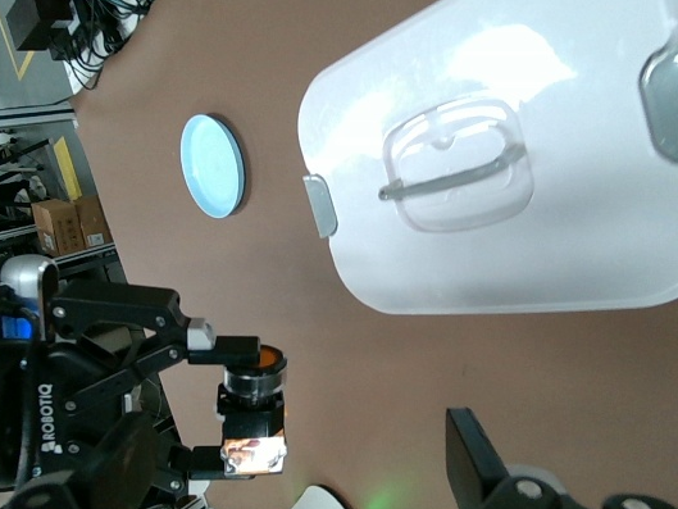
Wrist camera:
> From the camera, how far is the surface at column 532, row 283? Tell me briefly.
About 370 mm from the camera.
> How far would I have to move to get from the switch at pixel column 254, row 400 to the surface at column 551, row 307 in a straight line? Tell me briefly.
~222 mm
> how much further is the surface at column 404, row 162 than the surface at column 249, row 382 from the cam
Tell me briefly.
By about 126 mm.
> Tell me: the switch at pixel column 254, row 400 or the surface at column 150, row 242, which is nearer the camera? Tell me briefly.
Looks like the switch at pixel column 254, row 400.
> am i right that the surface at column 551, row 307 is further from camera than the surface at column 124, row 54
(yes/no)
No.
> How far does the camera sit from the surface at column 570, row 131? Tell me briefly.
I'd say 318 mm.
